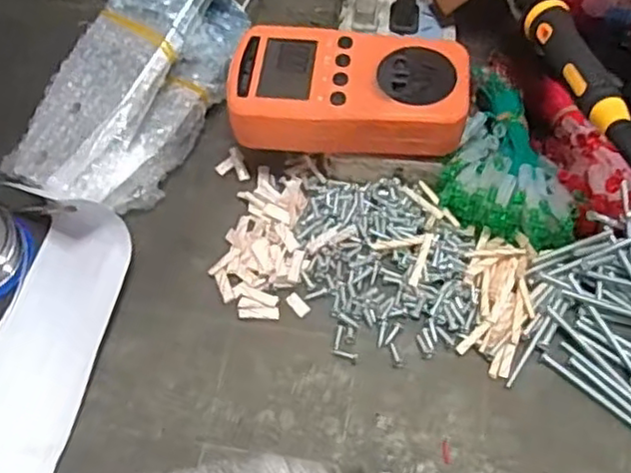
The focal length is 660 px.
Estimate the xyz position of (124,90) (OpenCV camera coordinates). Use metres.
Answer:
(-0.108, -0.082, 0.377)

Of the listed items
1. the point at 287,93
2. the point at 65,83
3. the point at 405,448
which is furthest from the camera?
the point at 65,83

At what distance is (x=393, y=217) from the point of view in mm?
381

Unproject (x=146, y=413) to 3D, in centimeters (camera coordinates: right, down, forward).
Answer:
(-8.5, 8.9, 32.9)

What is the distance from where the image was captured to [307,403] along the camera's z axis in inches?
13.10

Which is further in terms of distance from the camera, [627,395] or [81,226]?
[81,226]

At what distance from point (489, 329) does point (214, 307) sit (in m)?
0.147

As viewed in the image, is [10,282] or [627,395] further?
[10,282]

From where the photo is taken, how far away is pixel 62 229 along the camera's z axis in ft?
1.246

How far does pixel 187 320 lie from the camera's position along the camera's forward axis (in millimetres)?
354

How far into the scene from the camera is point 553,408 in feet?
1.079

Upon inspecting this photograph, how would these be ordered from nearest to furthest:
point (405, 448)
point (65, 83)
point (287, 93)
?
point (405, 448) → point (287, 93) → point (65, 83)

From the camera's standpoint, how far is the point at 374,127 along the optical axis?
35.0cm

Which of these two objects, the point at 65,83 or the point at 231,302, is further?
the point at 65,83

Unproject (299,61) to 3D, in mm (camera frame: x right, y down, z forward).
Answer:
(-9, -96, 366)

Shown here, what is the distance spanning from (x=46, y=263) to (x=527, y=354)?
0.877ft

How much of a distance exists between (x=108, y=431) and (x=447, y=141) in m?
0.232

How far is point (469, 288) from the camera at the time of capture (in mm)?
355

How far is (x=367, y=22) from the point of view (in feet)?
1.386

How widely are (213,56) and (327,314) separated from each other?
0.182m

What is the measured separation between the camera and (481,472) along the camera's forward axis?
31.4 cm

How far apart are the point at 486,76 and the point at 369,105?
10.6 centimetres

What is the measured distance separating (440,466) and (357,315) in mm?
87
